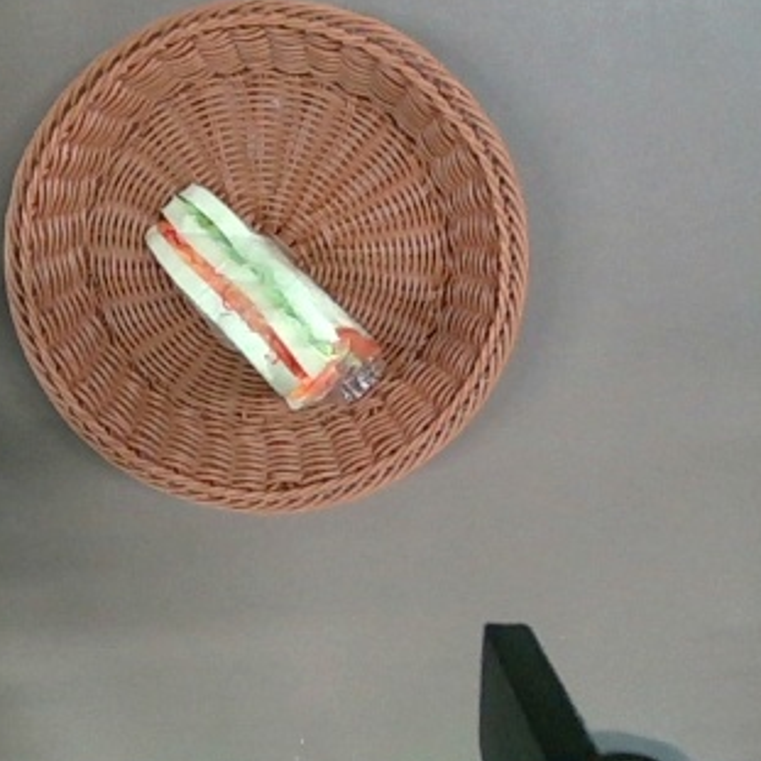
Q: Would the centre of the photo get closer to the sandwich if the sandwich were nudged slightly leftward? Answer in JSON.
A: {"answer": "no"}
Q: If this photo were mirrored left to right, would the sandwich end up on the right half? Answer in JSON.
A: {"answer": "yes"}
